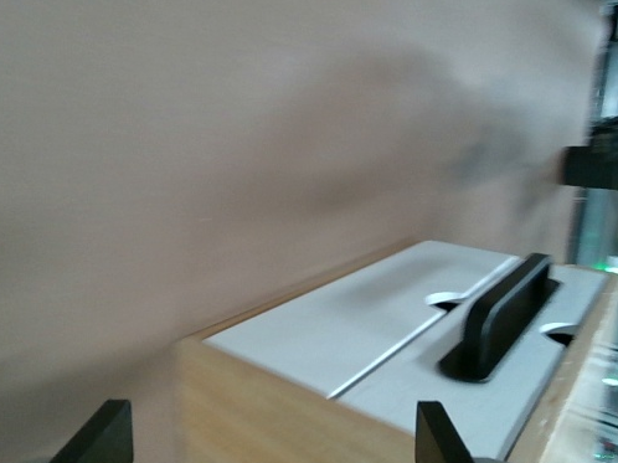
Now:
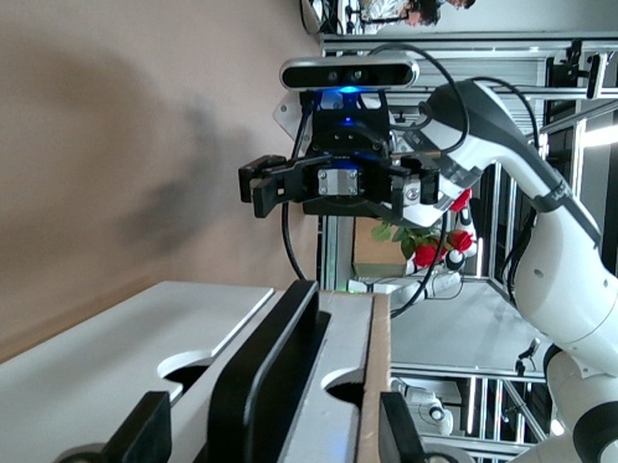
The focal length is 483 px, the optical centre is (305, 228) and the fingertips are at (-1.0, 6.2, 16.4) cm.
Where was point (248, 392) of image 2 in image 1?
[485, 318]
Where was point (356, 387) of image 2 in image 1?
[568, 336]
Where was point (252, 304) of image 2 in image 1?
[495, 266]
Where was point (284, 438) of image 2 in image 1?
[507, 350]
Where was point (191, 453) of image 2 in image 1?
[451, 345]
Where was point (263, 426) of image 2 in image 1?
[494, 341]
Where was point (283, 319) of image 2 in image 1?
[517, 278]
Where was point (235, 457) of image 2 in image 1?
[476, 349]
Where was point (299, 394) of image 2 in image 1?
[521, 330]
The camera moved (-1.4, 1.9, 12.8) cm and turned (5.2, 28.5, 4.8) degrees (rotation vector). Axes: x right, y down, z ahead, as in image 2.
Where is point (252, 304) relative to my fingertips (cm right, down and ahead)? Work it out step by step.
Same point in image 1: (495, 266)
Lens distortion: small
Corrected for the turn = (495, 266) rotated by (-5.2, -28.5, -4.8) degrees = (250, 302)
Parallax in x = 250 - 252 = -2 px, too small to triangulate
Depth by eye ≈ 35.8 cm
Right of the camera = (x - centre x) * depth / focal length = (252 - 305) * 35.8 / 483 = -3.9 cm
Down from the camera = (y - centre y) * depth / focal length = (304 - 228) * 35.8 / 483 = 5.6 cm
From the fingertips = (right, down, depth) - fingertips = (-3.9, 5.6, 35.8) - (-1.0, 6.2, 16.4) = (-2.9, -0.6, 19.4) cm
Would closing now pinch that exact spot? no
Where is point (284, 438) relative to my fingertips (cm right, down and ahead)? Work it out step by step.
Same point in image 1: (507, 350)
Lens distortion: small
Corrected for the turn = (507, 350) rotated by (-5.2, -28.5, -4.8) degrees = (268, 380)
Parallax in y = 380 - 438 = -58 px
Pixels from centre = 380 - 228 = 152 px
Depth = (focal length * move down - pixels from centre * move ahead) / parallax = (483 * 1.9 - 152 * 12.8) / (-58) = (917.7 - 1945.6) / (-58) = -1027.9 / (-58) = 17.7 cm
Right of the camera = (x - centre x) * depth / focal length = (284 - 305) * 17.7 / 483 = -0.8 cm
Down from the camera = (y - centre y) * depth / focal length = (438 - 228) * 17.7 / 483 = 7.7 cm
From the fingertips = (right, down, depth) - fingertips = (-0.8, 7.7, 17.7) - (-1.0, 6.2, 16.4) = (0.2, 1.5, 1.3) cm
Would closing now pinch that exact spot? maybe
